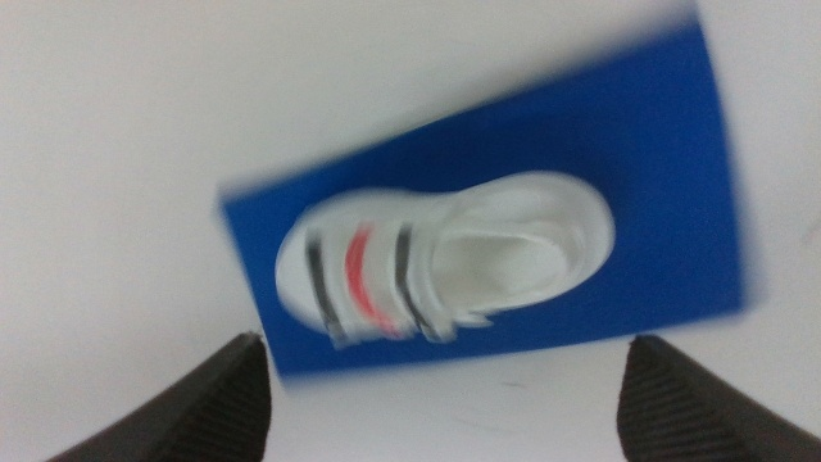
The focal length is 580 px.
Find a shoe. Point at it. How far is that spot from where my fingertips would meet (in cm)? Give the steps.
Where the fingertips would meet: pixel (437, 390), depth ≈ 11.9 cm
Shoe: pixel (441, 271), depth ≈ 21.1 cm
Forward = object depth - fingertip depth = 21.1 - 11.9 = 9.2 cm
Right of the fingertips ≈ 0.7 cm
Down from the fingertips ≈ -1.8 cm
Total distance = √(forward² + right² + down²) = √(9.2² + 0.7² + (-1.8)²) = 9.4 cm
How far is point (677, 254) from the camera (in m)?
0.20
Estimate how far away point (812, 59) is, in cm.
18.6
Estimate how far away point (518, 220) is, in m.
0.20
